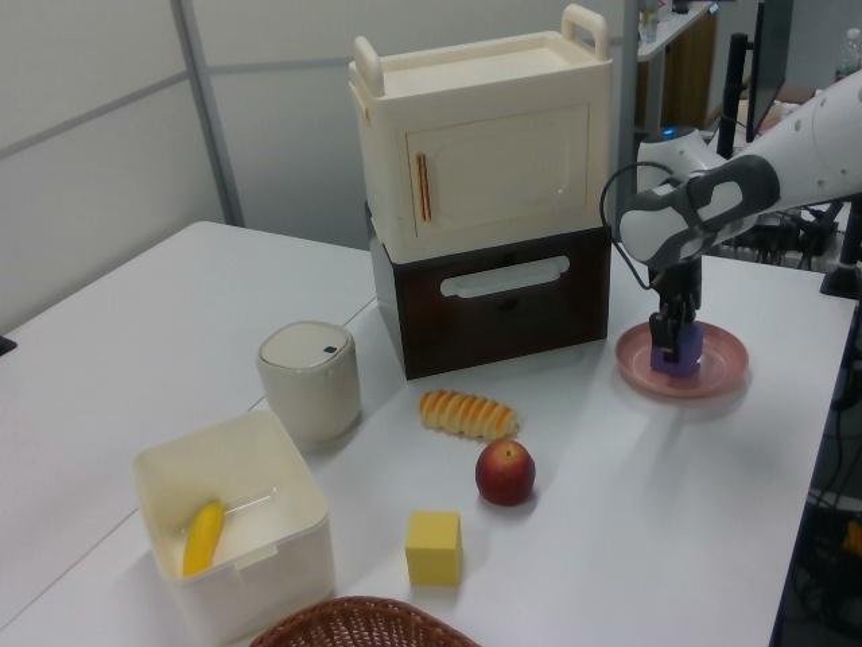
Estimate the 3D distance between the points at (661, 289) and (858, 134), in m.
0.461
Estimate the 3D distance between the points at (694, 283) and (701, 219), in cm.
27.1
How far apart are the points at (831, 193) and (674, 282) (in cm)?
36.3
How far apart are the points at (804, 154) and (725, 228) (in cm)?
21.7
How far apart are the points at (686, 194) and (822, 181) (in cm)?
15.5
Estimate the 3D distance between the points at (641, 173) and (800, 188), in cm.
29.9
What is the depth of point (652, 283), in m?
1.199
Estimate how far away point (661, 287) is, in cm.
118.5
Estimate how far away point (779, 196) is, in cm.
84.1
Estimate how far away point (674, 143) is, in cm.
106.0
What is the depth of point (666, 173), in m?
1.078
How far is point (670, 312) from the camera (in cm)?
119.4
